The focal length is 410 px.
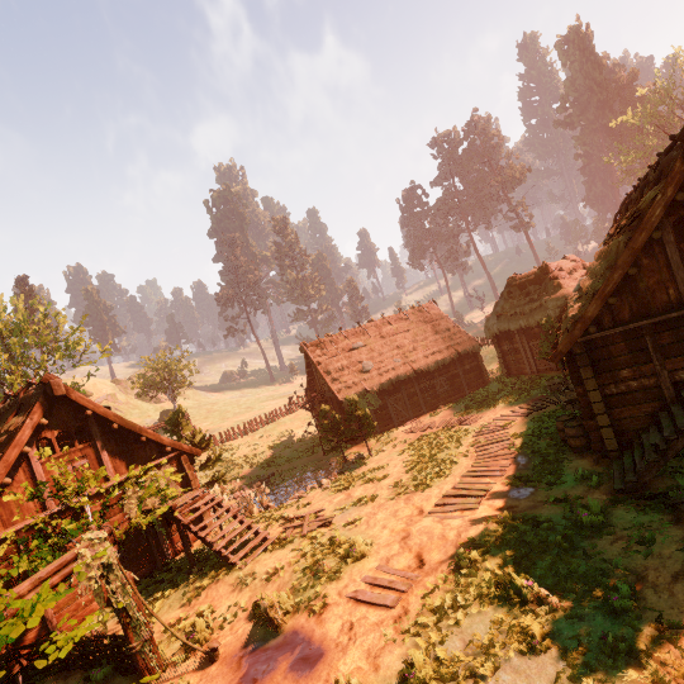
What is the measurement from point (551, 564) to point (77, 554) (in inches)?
381

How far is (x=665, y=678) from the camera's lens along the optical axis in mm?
5180

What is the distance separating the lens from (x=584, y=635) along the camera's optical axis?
6.28 m

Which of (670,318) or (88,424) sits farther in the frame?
(88,424)

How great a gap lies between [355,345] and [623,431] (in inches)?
829

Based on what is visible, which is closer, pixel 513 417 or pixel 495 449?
pixel 495 449

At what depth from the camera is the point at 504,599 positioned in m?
7.65

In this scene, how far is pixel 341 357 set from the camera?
30365 mm

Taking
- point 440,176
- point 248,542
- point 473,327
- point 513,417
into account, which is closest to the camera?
point 248,542

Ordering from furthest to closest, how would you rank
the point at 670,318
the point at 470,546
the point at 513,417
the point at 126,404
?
the point at 126,404 > the point at 513,417 > the point at 670,318 > the point at 470,546

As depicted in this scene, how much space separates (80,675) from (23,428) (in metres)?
7.34

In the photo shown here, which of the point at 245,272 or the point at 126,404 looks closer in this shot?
the point at 126,404

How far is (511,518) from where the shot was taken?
394 inches

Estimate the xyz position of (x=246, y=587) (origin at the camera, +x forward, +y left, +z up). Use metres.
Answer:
(11.74, 2.77, -7.15)

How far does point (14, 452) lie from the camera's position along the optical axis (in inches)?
505

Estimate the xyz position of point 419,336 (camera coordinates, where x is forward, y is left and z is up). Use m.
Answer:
(32.18, -6.23, 0.42)

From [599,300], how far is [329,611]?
10.7m

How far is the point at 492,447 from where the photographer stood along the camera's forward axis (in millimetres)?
15881

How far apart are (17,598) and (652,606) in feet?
34.8

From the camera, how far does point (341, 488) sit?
18.1 m

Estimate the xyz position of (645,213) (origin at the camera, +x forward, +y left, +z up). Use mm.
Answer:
(10729, -8113, 3424)

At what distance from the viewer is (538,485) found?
11.8 meters

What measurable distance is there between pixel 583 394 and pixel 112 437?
16762 mm
